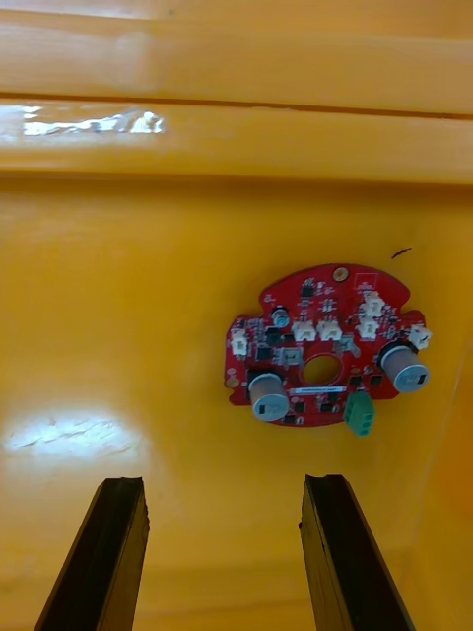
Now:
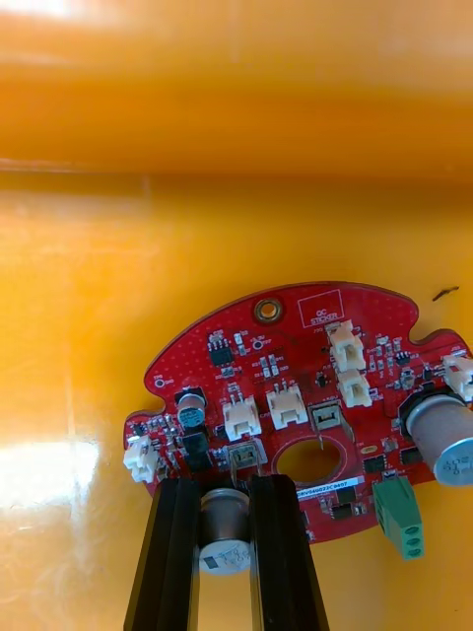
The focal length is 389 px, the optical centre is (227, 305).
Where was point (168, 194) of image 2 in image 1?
[235, 194]
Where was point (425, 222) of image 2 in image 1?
[386, 209]
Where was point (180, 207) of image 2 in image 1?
[241, 201]
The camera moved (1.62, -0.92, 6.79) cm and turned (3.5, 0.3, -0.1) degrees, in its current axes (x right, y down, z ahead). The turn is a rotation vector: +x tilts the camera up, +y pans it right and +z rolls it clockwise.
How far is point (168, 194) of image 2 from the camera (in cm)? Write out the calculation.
Same point in image 1: (235, 194)
Lens distortion: small
Without the rotation = (235, 194) rotated by (-3.5, -0.3, 0.1) degrees = (233, 219)
Parallax in x = 233 - 168 = 65 px
Pixels from centre = 233 - 227 = 6 px
Depth = (focal length × move right - pixels from centre × move ahead) / parallax = (389 × 1.62 - 6 × 6.79) / 65 = (630.18 - 40.74) / 65 = 589.44 / 65 = 9.1 cm
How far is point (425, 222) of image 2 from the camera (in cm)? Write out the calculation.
Same point in image 1: (386, 209)
Lens distortion: small
Without the rotation = (386, 209) rotated by (-3.5, -0.3, 0.1) degrees = (382, 234)
Parallax in x = 382 - 425 = -43 px
Pixels from centre = 382 - 227 = 155 px
Depth = (focal length × move right - pixels from centre × move ahead) / parallax = (389 × 1.62 - 155 × 6.79) / (-43) = (630.18 - 1052.45) / (-43) = -422.27 / (-43) = 9.8 cm
